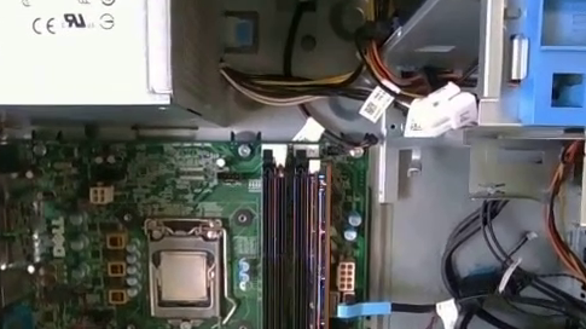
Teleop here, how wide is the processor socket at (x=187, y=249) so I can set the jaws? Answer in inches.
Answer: 1.9 inches
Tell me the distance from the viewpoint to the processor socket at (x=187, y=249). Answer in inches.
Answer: 12.2 inches
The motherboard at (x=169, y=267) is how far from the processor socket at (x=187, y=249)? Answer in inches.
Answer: 0.7 inches
